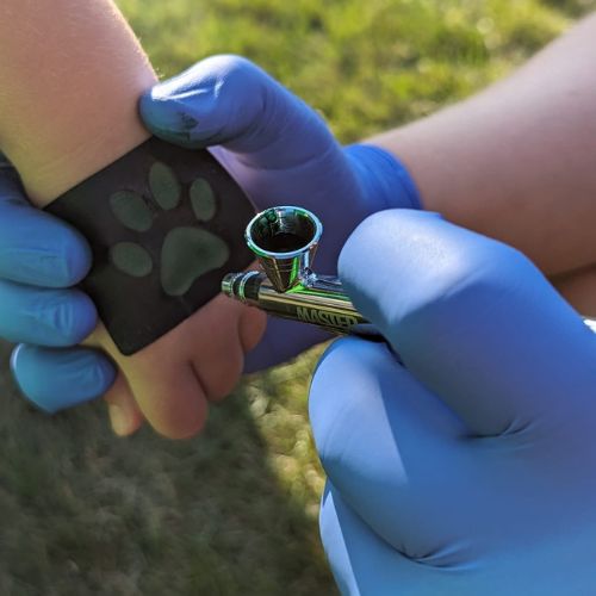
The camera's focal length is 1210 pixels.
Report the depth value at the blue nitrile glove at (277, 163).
38.6 cm
